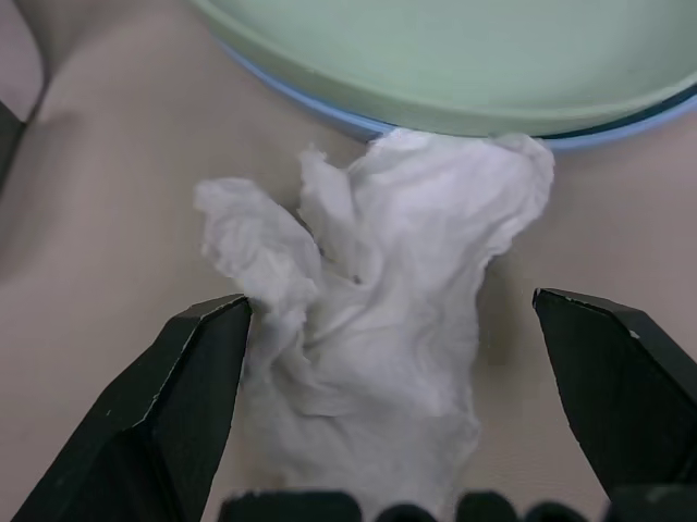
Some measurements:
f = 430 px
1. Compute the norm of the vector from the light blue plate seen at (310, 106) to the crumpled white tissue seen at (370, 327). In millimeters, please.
roughly 61 millimeters
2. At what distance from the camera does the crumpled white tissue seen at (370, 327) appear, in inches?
roughly 4 inches
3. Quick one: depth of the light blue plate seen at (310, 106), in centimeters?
roughly 11 centimeters
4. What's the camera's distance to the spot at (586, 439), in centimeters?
roughly 8 centimeters
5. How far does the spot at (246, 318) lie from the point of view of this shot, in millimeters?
roughly 90 millimeters
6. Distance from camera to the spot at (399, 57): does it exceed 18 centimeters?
nope
